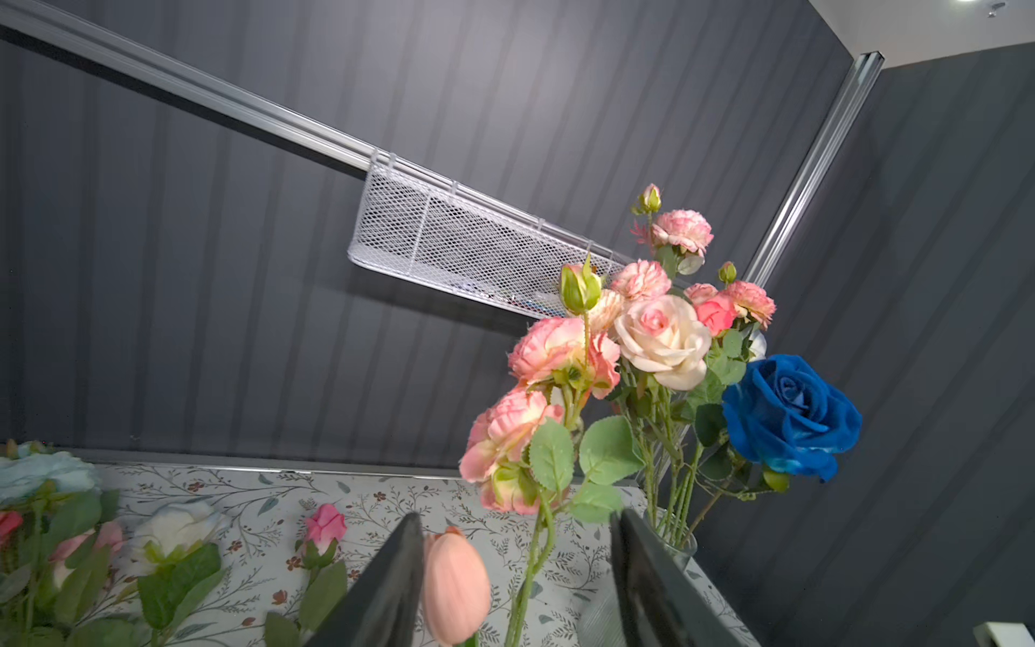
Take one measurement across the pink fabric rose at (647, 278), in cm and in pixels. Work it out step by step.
Real size: about 6.5 cm
Edge pixels: (611, 283), (667, 276)
Size in the image = sqrt((667 - 611)^2 + (283 - 276)^2) = 56 px
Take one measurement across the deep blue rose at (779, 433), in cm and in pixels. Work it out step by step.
Real size: about 6.1 cm
Edge pixels: (755, 462), (823, 380)
Size in the image = sqrt((823 - 755)^2 + (462 - 380)^2) = 107 px
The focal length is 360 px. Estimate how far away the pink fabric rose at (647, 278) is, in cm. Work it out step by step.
Distance from the camera = focal length * real size / size in the image = 360 * 6.5 / 56 = 41.8 cm
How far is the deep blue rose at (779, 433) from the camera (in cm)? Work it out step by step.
Distance from the camera = focal length * real size / size in the image = 360 * 6.1 / 107 = 20.5 cm
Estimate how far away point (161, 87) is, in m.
0.378
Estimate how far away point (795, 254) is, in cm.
73.8
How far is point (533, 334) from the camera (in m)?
0.240
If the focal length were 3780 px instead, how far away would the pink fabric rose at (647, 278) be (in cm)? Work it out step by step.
Distance from the camera = focal length * real size / size in the image = 3780 * 6.5 / 56 = 438.8 cm
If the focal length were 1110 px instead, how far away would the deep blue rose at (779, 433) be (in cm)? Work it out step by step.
Distance from the camera = focal length * real size / size in the image = 1110 * 6.1 / 107 = 63.3 cm
